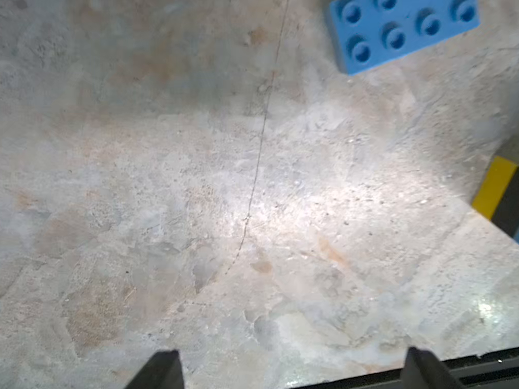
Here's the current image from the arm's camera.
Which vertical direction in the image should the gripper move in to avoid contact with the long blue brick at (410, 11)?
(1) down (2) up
(1) down
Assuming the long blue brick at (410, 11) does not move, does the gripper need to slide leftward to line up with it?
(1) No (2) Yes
(1) No
